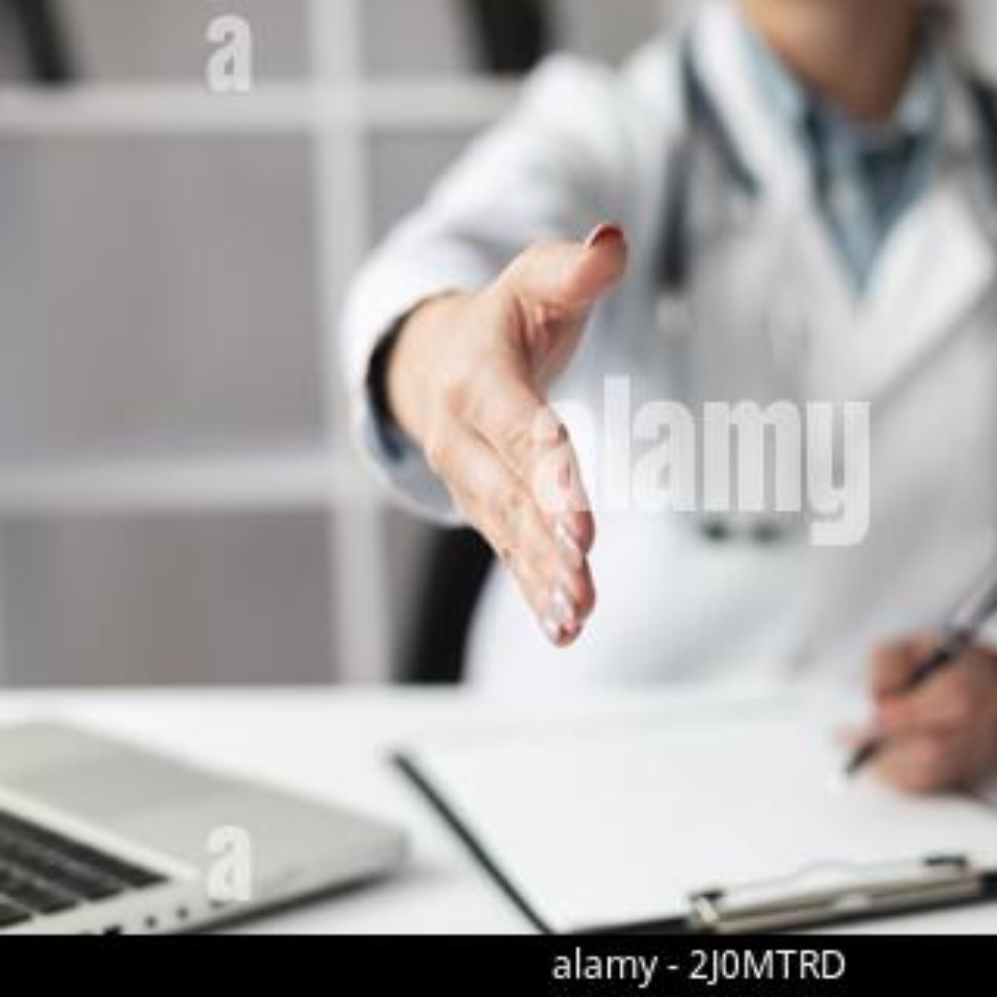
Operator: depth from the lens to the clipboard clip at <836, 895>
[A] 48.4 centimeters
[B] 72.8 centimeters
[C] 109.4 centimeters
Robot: [C]
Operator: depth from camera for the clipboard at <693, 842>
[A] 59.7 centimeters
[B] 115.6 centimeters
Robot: [B]
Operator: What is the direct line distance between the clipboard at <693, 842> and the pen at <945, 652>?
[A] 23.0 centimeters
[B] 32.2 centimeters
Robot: [A]
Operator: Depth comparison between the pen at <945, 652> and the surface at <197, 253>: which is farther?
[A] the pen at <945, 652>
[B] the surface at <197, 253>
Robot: [B]
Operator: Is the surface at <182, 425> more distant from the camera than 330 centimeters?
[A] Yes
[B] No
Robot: [B]
